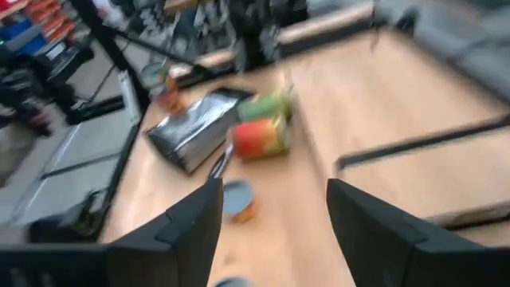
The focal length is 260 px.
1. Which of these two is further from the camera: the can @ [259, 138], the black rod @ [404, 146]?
can
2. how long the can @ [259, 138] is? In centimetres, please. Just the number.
10.0
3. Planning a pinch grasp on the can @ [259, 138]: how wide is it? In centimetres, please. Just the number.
6.8
